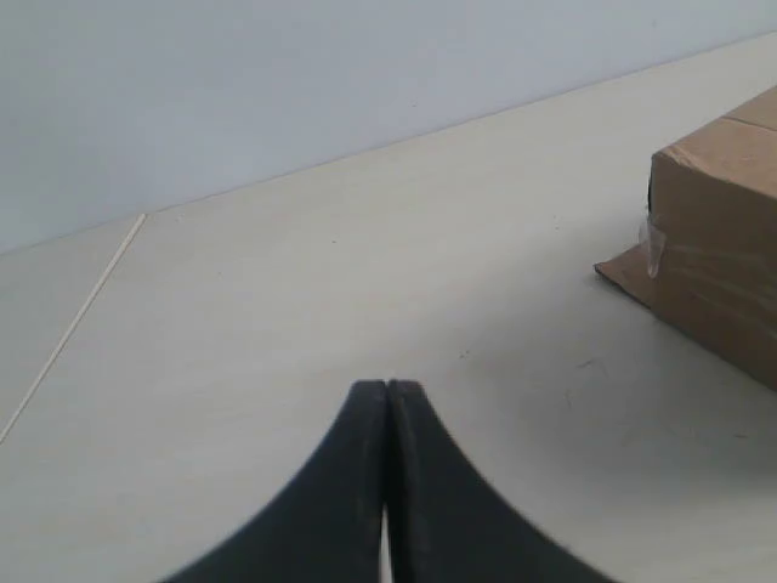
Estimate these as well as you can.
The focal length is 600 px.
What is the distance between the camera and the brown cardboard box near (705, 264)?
I'd say 28.6 cm.
